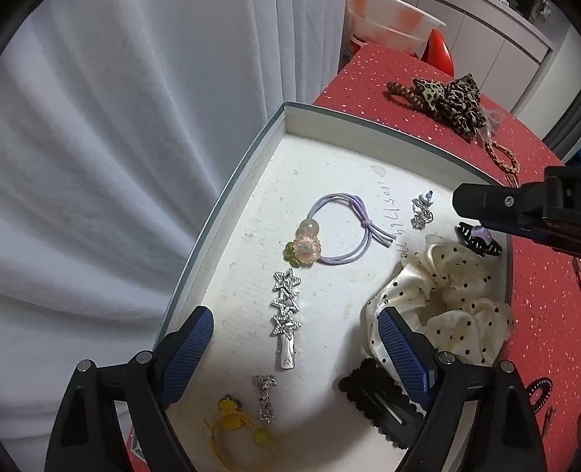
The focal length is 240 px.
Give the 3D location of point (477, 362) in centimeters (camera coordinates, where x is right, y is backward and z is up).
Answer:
(8.9, -7.3, -5.9)

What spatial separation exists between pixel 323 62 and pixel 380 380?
0.848 m

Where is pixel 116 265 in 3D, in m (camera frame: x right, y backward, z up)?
(-0.287, -0.309, -0.045)

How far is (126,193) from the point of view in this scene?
0.249 m

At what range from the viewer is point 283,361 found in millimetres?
127

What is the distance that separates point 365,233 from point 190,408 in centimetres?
17.1

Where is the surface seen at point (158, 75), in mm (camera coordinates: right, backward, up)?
(-152, -192, 185)

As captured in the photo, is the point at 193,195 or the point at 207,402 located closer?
the point at 207,402

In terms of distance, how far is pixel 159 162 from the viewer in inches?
11.81

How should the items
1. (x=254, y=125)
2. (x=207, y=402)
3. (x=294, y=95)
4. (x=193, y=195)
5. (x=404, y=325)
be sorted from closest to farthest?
1. (x=404, y=325)
2. (x=207, y=402)
3. (x=193, y=195)
4. (x=254, y=125)
5. (x=294, y=95)

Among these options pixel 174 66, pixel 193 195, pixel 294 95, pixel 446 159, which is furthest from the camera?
pixel 294 95

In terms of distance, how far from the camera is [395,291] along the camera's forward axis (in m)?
0.123

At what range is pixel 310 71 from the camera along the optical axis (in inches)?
22.28

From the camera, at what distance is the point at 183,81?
24.5 cm

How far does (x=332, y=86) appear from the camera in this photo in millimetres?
232

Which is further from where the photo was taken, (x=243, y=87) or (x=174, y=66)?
(x=243, y=87)

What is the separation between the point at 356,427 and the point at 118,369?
13.8 centimetres

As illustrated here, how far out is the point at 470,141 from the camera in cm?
20.1

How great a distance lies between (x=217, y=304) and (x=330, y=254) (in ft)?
0.267

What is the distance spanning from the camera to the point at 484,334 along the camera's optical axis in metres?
0.079

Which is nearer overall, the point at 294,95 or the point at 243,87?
the point at 243,87

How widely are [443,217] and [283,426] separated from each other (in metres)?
0.191

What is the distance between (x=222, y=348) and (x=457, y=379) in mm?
129
